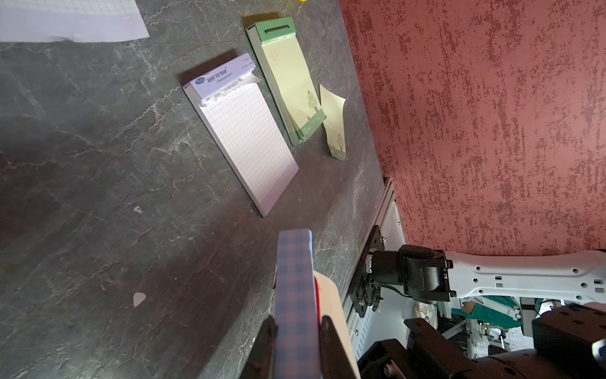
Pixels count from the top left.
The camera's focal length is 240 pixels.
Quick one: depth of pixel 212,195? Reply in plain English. Approximately 0.225 metres.
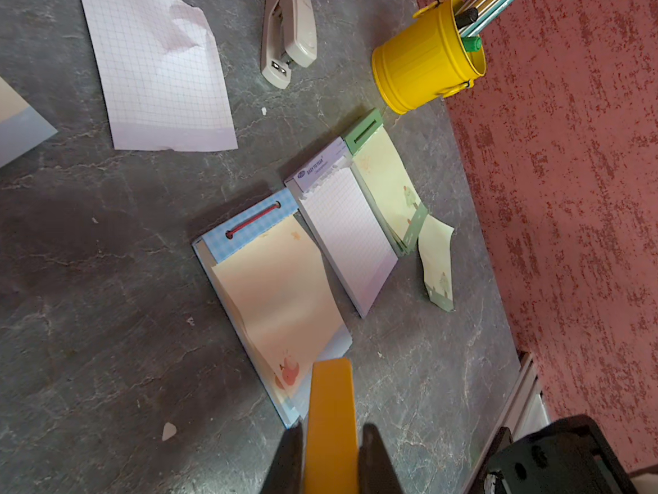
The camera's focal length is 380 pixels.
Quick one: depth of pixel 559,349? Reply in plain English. Approximately 0.700 metres.
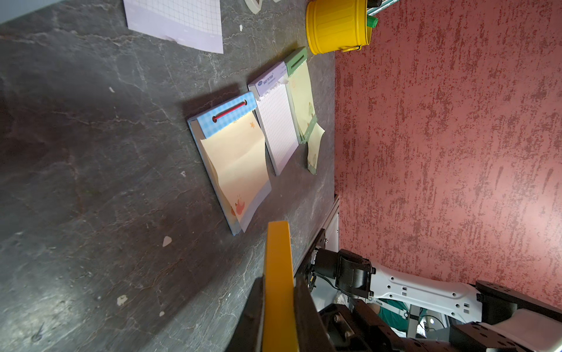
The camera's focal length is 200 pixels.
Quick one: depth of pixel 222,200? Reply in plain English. Approximately 0.230 metres.
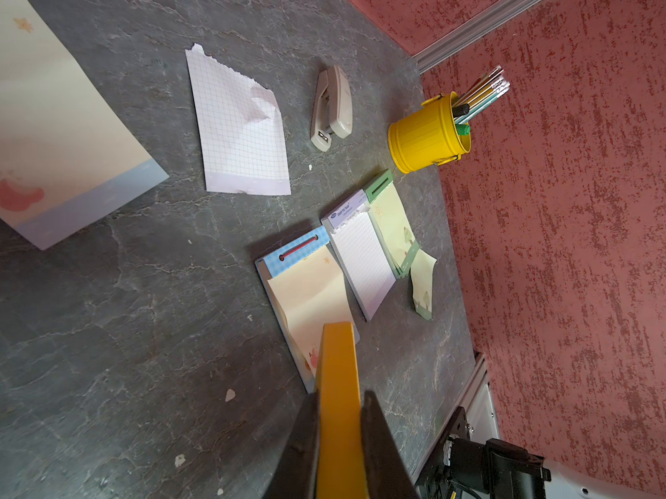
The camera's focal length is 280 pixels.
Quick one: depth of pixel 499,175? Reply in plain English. Approximately 0.656 metres.
